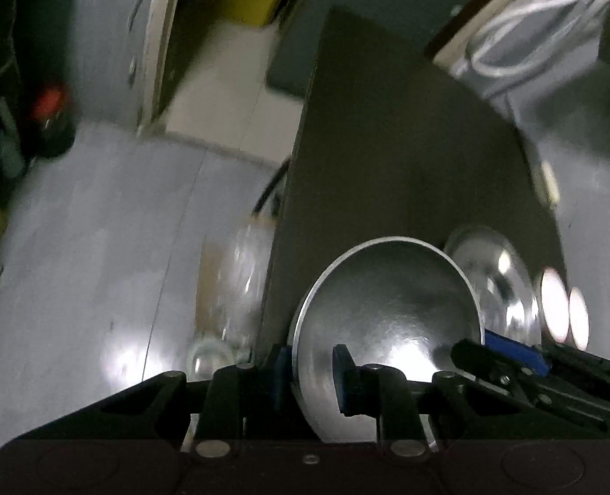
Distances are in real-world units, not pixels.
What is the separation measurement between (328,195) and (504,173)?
32.1cm

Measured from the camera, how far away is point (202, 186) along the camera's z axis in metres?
1.040

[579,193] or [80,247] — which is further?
[80,247]

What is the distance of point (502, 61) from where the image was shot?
2.000 ft

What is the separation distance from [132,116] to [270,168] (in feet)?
1.736

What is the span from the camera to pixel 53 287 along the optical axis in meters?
0.746

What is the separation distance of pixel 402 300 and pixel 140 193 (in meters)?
0.971

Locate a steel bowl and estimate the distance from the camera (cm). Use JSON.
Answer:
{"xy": [390, 318], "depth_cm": 18.8}

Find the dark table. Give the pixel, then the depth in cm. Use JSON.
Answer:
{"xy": [396, 144], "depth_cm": 31.7}

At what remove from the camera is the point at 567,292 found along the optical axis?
0.402 meters

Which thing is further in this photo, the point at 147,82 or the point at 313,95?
the point at 147,82

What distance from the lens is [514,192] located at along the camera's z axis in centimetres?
40.9

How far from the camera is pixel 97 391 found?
705 millimetres

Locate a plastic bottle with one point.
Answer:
[236,286]

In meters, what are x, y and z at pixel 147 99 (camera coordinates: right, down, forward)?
(-0.493, -0.473, 0.892)

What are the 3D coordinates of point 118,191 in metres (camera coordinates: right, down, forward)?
(-0.582, -0.186, 0.917)

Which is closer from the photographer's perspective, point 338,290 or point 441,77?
point 338,290

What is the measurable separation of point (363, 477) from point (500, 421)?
0.038 meters

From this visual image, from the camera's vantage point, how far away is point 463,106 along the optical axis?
1.432 feet

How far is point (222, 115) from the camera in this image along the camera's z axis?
116.1cm

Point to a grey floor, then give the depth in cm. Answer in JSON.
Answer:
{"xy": [85, 255], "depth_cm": 81.6}
